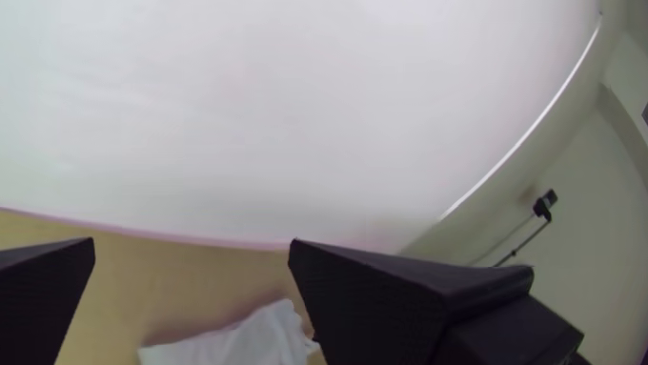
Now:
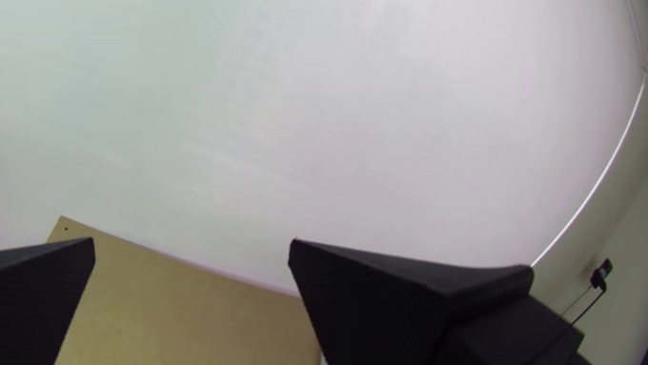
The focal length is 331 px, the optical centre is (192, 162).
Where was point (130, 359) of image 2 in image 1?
hidden
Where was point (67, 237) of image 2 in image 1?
out of view
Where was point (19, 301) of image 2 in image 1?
on the gripper
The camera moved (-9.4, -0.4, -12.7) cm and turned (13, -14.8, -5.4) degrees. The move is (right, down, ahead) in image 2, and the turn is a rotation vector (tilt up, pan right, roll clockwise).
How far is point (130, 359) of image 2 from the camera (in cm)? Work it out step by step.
Same point in image 1: hidden, so can't triangulate
Depth by eye ≈ 46.1 cm
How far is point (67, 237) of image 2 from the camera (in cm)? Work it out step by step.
Same point in image 1: out of view, so can't triangulate
Depth by eye ≈ 59.9 cm
